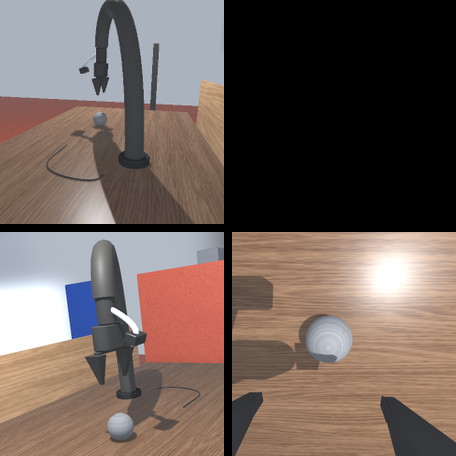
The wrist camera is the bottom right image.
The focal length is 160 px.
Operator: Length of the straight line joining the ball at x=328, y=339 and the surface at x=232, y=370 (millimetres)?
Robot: From the ball at x=328, y=339 to the surface at x=232, y=370 it is 206 mm.
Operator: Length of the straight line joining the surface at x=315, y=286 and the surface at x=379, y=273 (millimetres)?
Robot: From the surface at x=315, y=286 to the surface at x=379, y=273 it is 94 mm.
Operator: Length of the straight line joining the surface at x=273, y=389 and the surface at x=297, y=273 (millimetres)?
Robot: From the surface at x=273, y=389 to the surface at x=297, y=273 it is 208 mm.
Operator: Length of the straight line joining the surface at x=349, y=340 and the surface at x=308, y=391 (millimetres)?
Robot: From the surface at x=349, y=340 to the surface at x=308, y=391 it is 149 mm.
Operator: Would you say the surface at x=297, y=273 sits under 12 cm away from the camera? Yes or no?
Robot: no
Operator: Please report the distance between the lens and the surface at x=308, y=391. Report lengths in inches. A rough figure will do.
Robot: The surface at x=308, y=391 is at a depth of 11 in.
